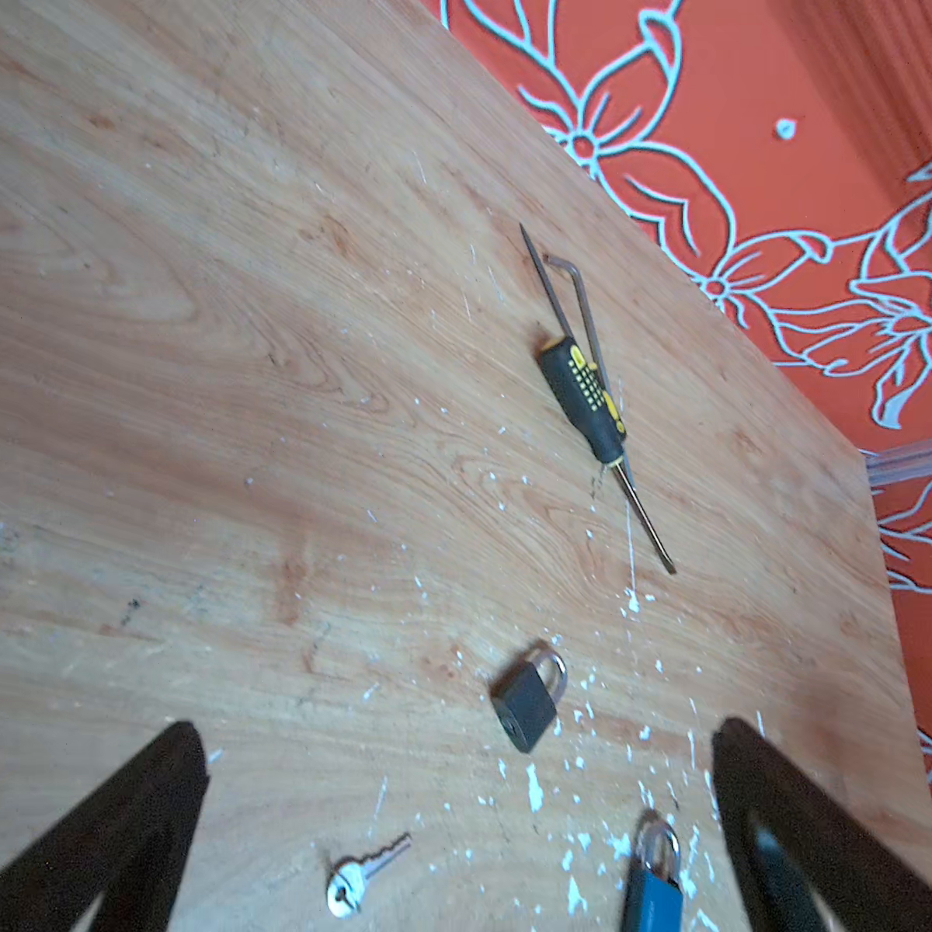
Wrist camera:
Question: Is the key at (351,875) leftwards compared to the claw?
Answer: Yes

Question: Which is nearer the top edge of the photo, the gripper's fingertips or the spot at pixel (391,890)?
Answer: The gripper's fingertips

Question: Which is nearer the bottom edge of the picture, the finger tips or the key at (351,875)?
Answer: The key at (351,875)

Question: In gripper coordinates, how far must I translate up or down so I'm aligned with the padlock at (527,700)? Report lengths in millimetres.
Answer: down by 147

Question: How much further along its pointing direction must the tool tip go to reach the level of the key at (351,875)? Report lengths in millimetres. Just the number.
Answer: 57

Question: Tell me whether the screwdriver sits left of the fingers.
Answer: No

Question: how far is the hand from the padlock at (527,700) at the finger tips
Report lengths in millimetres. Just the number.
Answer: 200

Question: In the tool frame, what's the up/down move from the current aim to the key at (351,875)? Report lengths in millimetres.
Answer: down by 154

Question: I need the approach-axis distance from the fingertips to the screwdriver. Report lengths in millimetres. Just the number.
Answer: 277

